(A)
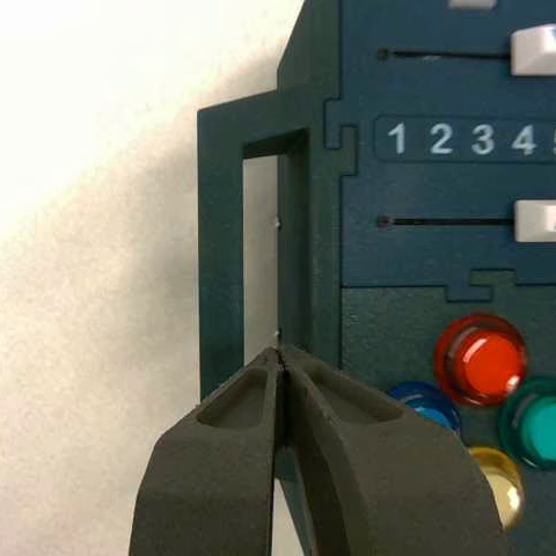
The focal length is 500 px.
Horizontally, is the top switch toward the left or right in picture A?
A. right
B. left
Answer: A.
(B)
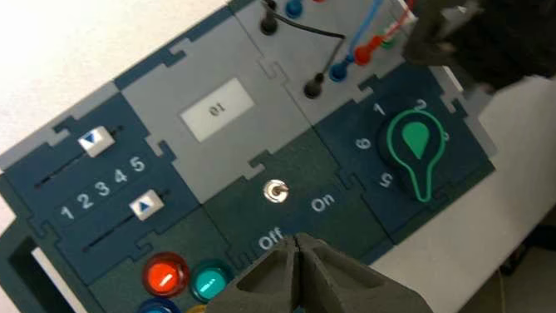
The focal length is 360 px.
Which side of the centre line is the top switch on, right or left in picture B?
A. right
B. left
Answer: B.
